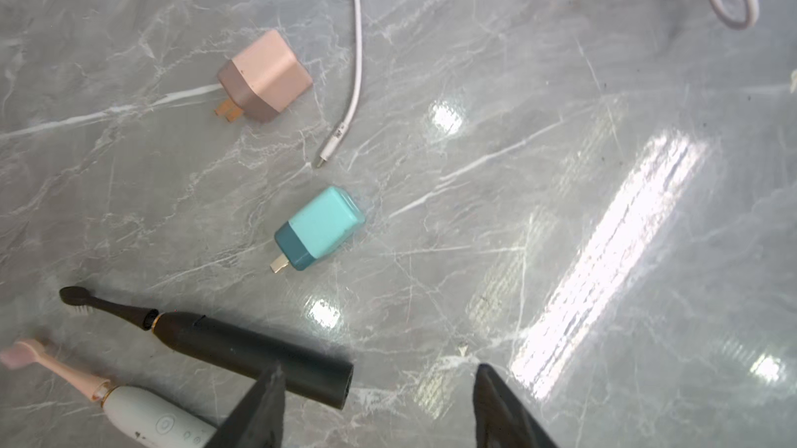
the teal plug adapter breadth = 2.8 cm.
the teal plug adapter depth estimate = 18.7 cm.
